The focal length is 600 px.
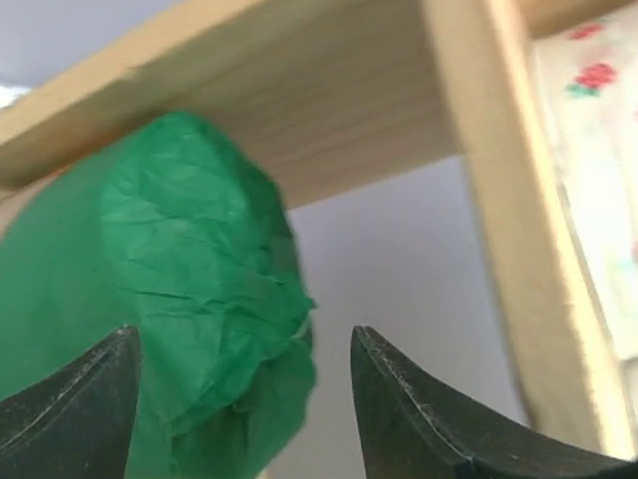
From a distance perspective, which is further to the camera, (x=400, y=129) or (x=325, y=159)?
(x=325, y=159)

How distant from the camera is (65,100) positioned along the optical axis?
0.657ft

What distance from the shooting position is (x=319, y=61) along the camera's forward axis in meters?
0.203

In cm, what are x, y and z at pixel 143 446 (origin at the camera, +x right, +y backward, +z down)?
(-4.9, -16.2, 5.8)

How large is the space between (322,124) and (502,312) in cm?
14.7

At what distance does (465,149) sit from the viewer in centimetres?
13.7

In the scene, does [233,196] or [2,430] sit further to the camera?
[233,196]

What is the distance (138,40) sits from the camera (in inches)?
7.35

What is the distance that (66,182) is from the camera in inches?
7.43

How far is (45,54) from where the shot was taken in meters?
0.515

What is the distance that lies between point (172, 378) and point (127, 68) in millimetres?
99

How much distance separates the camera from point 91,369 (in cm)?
10.7

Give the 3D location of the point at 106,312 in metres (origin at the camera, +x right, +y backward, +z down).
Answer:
(-0.061, -0.166, 0.021)

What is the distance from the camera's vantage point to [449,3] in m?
0.142

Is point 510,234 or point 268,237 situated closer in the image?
point 510,234

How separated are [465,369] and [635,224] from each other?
11.43 inches

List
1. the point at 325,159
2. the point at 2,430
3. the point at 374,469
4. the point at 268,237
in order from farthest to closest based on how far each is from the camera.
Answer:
1. the point at 325,159
2. the point at 268,237
3. the point at 374,469
4. the point at 2,430

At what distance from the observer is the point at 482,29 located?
0.455 ft

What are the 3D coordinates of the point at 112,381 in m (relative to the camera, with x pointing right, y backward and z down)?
(-0.042, -0.117, 0.029)

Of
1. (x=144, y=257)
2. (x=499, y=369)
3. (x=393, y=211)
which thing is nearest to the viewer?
(x=144, y=257)

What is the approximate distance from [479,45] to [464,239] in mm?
312

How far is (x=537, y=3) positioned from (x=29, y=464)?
0.620 feet

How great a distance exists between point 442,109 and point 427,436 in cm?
21.0
